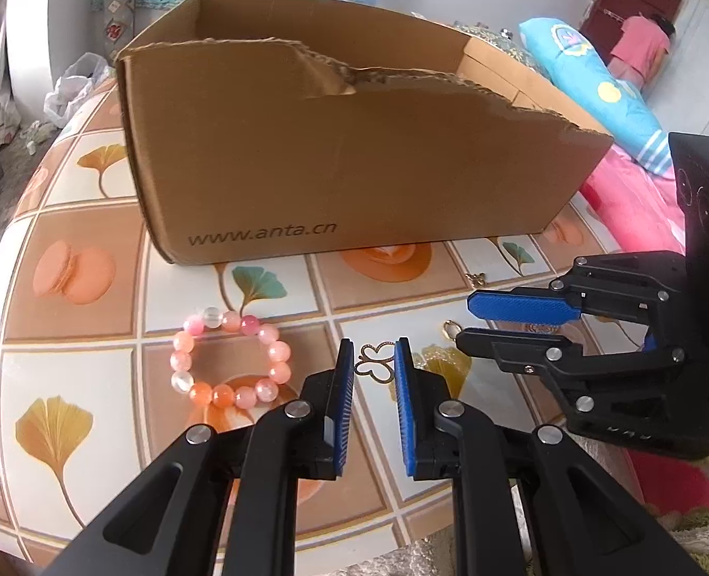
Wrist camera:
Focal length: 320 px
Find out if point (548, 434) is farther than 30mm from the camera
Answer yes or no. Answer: yes
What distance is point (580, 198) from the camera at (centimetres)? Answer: 29.7cm
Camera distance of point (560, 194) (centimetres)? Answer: 20.5cm
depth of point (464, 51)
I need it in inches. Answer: 11.0in
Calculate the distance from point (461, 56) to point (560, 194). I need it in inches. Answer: 8.4in
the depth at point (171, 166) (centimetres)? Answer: 10.2cm
